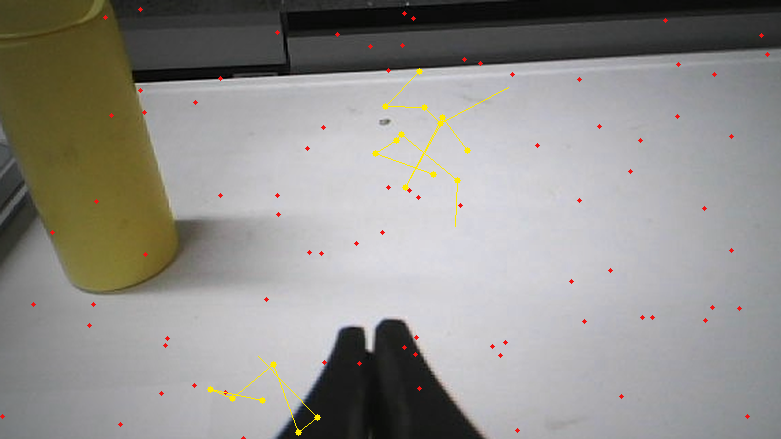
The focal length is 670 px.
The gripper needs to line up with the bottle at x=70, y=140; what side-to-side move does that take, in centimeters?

13.8 cm to the left

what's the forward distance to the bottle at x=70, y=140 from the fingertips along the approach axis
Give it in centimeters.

19.0 cm

